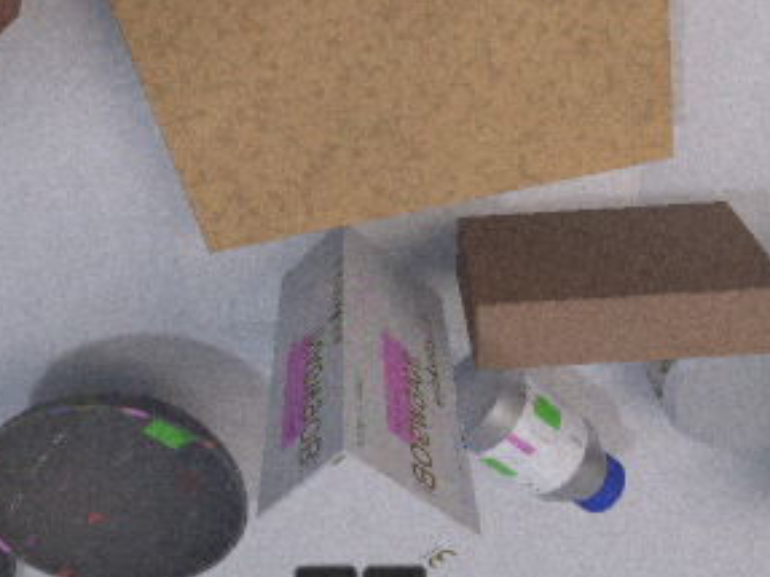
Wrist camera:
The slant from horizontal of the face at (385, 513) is 0 deg.
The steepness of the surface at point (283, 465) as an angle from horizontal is 90 deg.
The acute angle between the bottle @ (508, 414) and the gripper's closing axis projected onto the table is 42 deg.
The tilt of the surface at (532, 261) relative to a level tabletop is 90 deg.
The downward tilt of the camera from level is 54 deg.
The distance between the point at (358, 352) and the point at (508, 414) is 4 inches.
